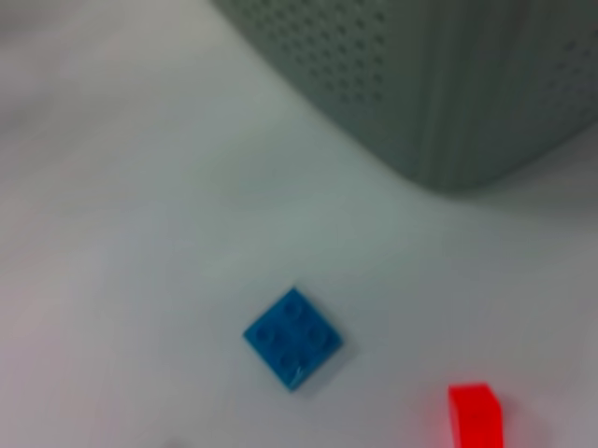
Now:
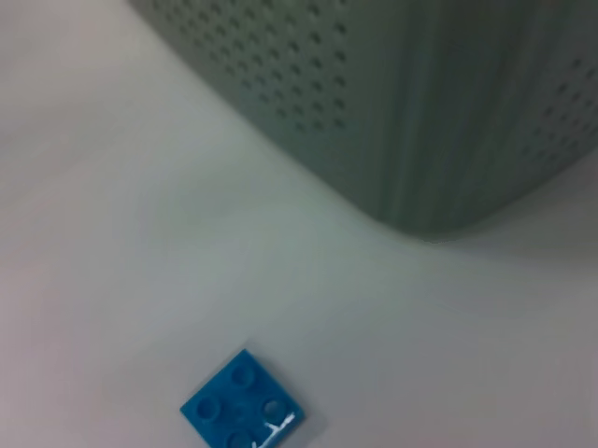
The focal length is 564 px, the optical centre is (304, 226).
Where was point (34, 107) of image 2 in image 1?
[115, 79]
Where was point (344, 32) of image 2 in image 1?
[382, 20]
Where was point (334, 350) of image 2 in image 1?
[369, 291]
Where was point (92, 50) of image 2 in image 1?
[164, 29]
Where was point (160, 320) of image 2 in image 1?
[223, 262]
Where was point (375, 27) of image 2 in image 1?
[407, 17]
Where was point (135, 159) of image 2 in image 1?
[201, 125]
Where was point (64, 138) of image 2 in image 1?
[141, 107]
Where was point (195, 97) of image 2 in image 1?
[253, 71]
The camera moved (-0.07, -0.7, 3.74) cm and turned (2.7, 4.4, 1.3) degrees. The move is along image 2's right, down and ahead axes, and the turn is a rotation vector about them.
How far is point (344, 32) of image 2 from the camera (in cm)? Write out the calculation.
In image 1: (382, 20)
Lens distortion: small
Corrected for the turn = (382, 20) rotated by (-2.7, -4.4, -1.3) degrees = (333, 50)
Disparity in y = 50 − 32 = 18 px
Pixels from centre = 50 − 226 = -176 px
Depth = (focal length × move down − pixels from centre × move ahead) ÷ disparity = (564 × (-0.7) − (-176) × 3.74) ÷ 18 = (-394.8 − (-658.24)) ÷ 18 = 263.44 ÷ 18 = 14.6 cm
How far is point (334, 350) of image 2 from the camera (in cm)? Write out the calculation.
In image 1: (369, 291)
Lens distortion: small
Corrected for the turn = (369, 291) rotated by (-2.7, -4.4, -1.3) degrees = (327, 317)
Disparity in y = 317 − 350 = -33 px
Pixels from centre = 317 − 226 = 91 px
Depth = (focal length × move down − pixels from centre × move ahead) ÷ disparity = (564 × (-0.7) − 91 × 3.74) ÷ (-33) = (-394.8 − 340.34) ÷ (-33) = -735.14 ÷ (-33) = 22.3 cm
